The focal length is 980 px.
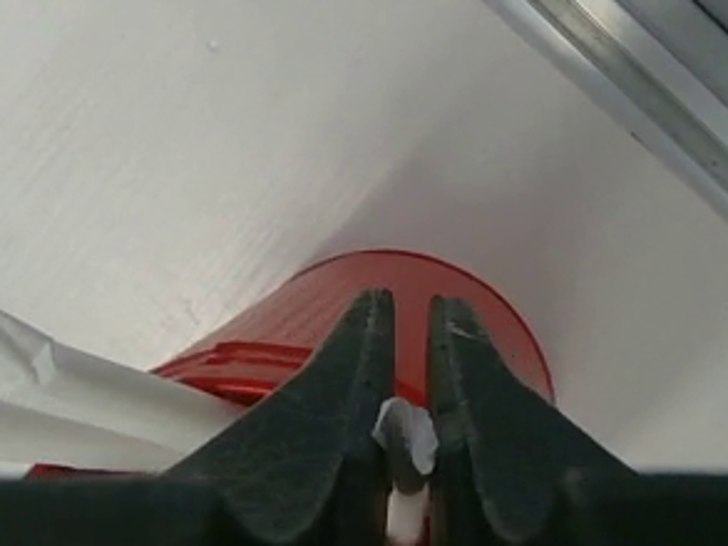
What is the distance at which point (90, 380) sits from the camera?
13.4 centimetres

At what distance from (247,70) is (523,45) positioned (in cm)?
8.6

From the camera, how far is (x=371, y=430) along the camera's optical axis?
0.096 meters

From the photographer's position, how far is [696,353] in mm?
297

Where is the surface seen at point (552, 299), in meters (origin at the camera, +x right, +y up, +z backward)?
(0.058, -0.008, -0.300)

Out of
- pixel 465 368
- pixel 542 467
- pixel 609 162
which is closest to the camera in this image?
pixel 542 467

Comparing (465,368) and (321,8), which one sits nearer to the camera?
(465,368)

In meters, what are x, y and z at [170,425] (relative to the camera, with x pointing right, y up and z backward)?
(-0.028, -0.022, -0.146)

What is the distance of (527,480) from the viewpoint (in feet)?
0.262

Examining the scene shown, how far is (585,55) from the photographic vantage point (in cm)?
29.1

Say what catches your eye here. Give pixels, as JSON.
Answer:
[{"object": "white stick", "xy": [411, 443]}, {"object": "red cup", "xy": [495, 328]}]

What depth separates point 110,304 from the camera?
0.322m

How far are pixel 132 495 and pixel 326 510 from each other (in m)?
0.036

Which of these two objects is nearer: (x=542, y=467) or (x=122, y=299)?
(x=542, y=467)

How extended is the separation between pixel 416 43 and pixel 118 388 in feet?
0.611

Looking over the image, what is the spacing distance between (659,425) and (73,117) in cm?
20.8

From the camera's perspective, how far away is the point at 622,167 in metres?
0.292

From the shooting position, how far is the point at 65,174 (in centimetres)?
31.8
